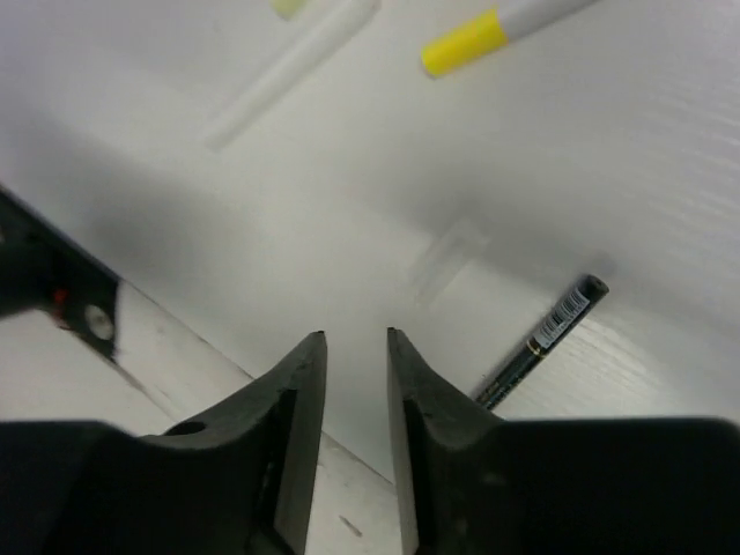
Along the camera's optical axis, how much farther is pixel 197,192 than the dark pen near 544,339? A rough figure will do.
around 97 millimeters
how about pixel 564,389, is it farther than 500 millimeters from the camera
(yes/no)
no
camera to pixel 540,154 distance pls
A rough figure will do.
around 169 millimeters
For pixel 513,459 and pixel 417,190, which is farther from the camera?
pixel 417,190
